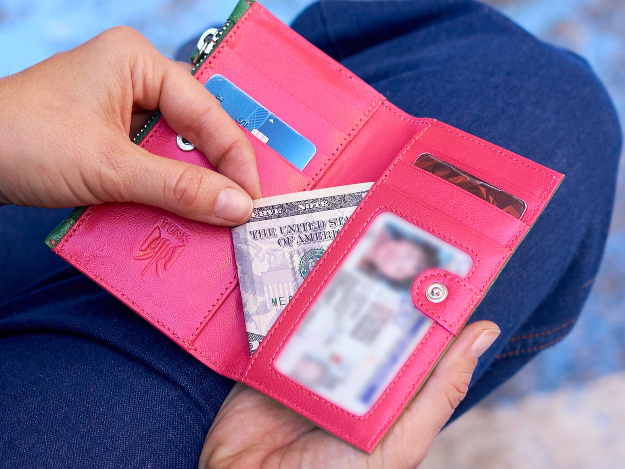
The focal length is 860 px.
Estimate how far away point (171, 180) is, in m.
0.352
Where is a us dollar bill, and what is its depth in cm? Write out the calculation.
Position in the image: (286, 248)
Edge pixels: (244, 317), (330, 187)
Span in pixels = √((330 − 244)² + (317 − 187)²) = 156 px
Real span ≈ 6.6 cm
Depth = focal length × real span ÷ span in pixels = 860 × 6.6 ÷ 156 = 36.4 cm
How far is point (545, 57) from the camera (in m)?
0.407
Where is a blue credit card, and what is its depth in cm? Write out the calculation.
Position in the image: (262, 122)
Edge pixels: (208, 79), (310, 160)
Span in pixels = √((310 − 208)² + (160 − 79)²) = 130 px
Real span ≈ 5.7 cm
Depth = focal length × real span ÷ span in pixels = 860 × 5.7 ÷ 130 = 37.7 cm
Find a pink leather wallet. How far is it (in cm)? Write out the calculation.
Position in the image: (338, 160)
Edge pixels: (58, 253), (562, 175)
Span in pixels = √((562 − 58)² + (253 − 175)²) = 510 px
Real span ≈ 21.6 cm
Depth = focal length × real span ÷ span in pixels = 860 × 21.6 ÷ 510 = 36.4 cm
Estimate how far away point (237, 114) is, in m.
0.375
